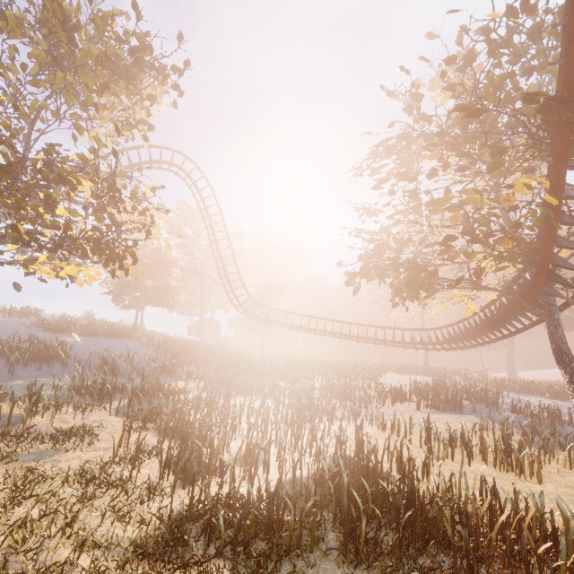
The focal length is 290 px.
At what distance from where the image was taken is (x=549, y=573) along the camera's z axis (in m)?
5.58

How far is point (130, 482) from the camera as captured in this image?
7.38m

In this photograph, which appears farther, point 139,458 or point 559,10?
point 559,10

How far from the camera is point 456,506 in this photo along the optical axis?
7.55 meters

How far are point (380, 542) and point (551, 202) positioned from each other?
384 inches

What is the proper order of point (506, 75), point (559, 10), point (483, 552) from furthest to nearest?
1. point (559, 10)
2. point (506, 75)
3. point (483, 552)

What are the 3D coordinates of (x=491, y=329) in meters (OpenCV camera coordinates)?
(13.34, 2.79, 18.77)

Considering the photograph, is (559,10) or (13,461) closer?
(13,461)

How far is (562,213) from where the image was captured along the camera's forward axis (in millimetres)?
9414

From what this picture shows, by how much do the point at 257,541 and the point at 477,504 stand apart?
4982 millimetres

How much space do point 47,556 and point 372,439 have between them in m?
10.7

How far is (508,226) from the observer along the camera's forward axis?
47.1 ft

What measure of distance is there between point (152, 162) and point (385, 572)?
101ft

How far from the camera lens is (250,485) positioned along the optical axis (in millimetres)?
6340

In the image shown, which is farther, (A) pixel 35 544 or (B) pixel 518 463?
(B) pixel 518 463

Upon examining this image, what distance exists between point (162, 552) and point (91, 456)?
4.39 meters

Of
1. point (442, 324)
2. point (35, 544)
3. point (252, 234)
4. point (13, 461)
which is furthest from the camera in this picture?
point (252, 234)

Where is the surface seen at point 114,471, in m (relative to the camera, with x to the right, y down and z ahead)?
(-4.40, 4.70, 7.32)

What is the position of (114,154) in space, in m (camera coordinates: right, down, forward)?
(-5.23, -4.00, 8.69)

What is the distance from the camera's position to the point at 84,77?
998 centimetres

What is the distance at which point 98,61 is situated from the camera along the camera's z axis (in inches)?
406

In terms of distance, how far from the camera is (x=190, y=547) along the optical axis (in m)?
5.39

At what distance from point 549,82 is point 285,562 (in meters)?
20.5
